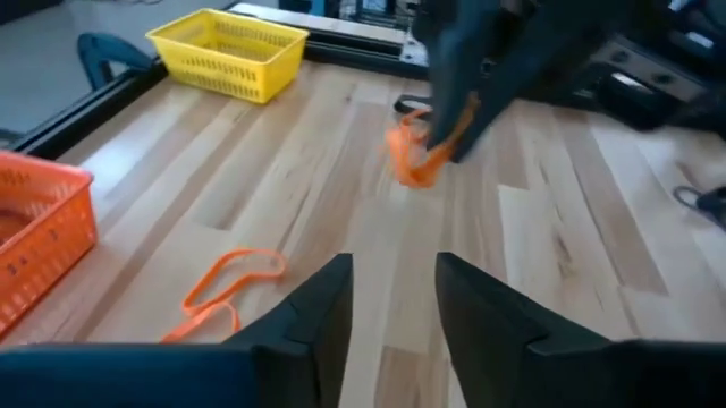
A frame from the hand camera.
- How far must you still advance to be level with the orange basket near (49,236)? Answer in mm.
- ~107 mm.
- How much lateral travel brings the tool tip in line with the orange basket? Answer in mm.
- Left by 206 mm.
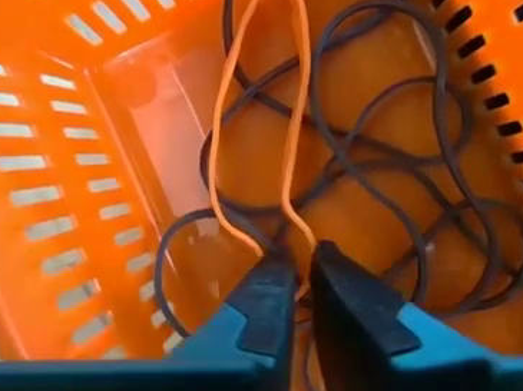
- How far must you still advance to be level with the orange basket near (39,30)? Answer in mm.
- ~11 mm.
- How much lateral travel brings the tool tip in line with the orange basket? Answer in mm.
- Left by 60 mm.
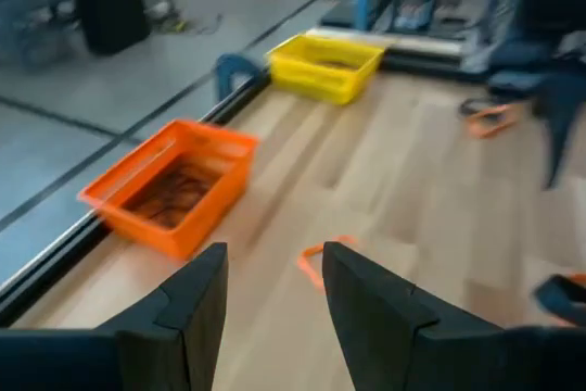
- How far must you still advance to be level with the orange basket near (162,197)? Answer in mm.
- ~265 mm.
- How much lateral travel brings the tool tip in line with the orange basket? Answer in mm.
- Left by 104 mm.
